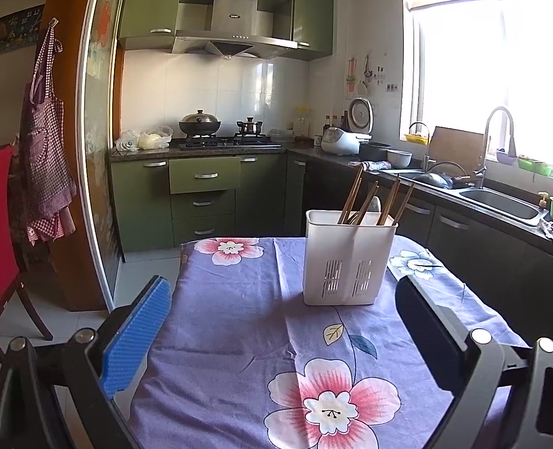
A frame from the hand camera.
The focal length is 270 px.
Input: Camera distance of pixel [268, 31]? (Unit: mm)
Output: 2080 millimetres
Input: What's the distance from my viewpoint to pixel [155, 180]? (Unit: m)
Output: 1.69 metres
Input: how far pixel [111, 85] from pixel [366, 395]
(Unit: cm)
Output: 210 centimetres
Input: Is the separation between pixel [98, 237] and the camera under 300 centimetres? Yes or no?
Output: yes
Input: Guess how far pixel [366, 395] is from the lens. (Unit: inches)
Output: 11 inches
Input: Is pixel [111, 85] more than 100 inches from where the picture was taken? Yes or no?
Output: no
